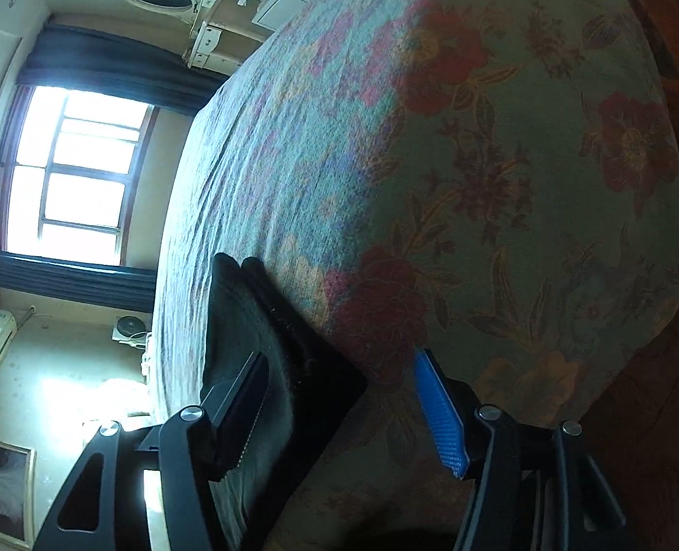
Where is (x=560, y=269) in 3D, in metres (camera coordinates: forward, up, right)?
(0.083, 0.002, 0.077)

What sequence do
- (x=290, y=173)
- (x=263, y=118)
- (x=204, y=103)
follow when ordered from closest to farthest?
(x=290, y=173) → (x=263, y=118) → (x=204, y=103)

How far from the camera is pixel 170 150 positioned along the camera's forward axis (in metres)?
2.538

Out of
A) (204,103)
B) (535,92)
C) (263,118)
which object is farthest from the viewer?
(204,103)

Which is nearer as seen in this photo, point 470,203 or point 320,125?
point 470,203

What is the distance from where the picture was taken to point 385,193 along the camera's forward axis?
0.116m

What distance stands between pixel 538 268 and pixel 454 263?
3.2cm

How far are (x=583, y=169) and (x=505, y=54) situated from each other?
0.188ft

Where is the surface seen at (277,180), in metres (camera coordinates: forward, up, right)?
(0.203, 0.068, -0.045)

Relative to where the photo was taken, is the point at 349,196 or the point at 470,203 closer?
the point at 470,203

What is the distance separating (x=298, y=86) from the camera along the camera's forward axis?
21.0 cm

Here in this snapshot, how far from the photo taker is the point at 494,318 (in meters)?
0.097

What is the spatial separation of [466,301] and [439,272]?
1.5cm

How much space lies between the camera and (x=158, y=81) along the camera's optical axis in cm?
204.7

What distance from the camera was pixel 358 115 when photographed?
0.132m

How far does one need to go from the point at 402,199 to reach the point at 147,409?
2197 millimetres

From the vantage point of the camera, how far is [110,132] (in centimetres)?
218.1

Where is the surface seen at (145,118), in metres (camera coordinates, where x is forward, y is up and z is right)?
(2.305, 1.639, -2.012)

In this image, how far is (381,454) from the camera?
0.382 ft

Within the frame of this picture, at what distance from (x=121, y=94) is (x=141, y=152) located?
0.694 meters

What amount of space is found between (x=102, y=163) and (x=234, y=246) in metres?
3.336

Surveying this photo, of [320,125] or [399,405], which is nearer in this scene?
[399,405]

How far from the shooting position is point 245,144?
1.015ft
